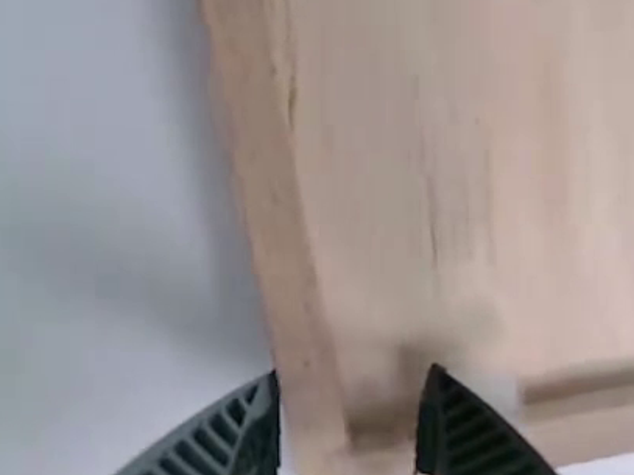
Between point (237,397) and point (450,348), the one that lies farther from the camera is point (450,348).
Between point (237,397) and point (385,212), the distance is 1.6 inches.
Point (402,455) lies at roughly 5.0 inches from the camera.
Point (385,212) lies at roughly 4.9 inches from the camera.
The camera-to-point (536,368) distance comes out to 5.2 inches.
